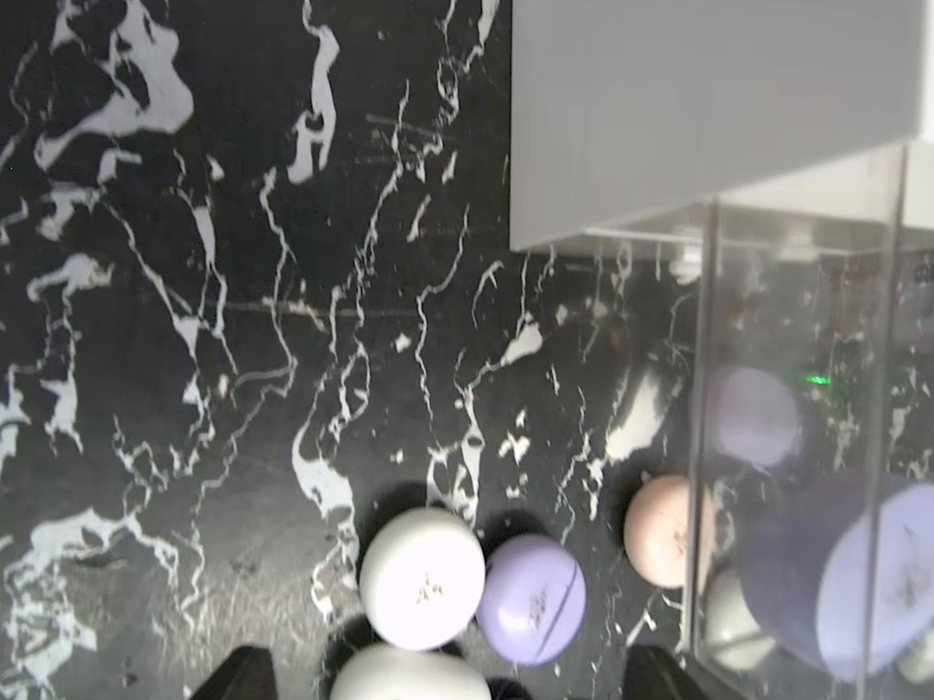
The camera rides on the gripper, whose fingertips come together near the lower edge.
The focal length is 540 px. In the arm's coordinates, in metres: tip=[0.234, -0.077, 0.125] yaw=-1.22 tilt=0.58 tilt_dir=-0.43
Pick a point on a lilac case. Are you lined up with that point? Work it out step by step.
Lilac case: pixel (532, 594)
Spot straight below the gripper: (321, 493)
Gap right in the picture ≈ 0.081 m
Gap up in the picture ≈ -0.043 m
Picture right, in the arm's axes = (cos(yaw), sin(yaw)) = (cos(-1.22), sin(-1.22)) = (0.344, -0.939)
Picture up, in the arm's axes = (-sin(yaw), cos(yaw)) = (0.939, 0.344)
Move = gap right × picture right + gap up × picture up = 0.081 × (0.344, -0.939) + (-0.043) × (0.939, 0.344) = (-0.013, -0.091) m
Goal = tip + move = (0.234, -0.077) + (-0.013, -0.091) = (0.221, -0.168) m
Length of the move = √((-0.013)² + (-0.091)²) = 0.092 m
Lined up (within 0.02 m)? 0.092 ≥ 0.02, so no
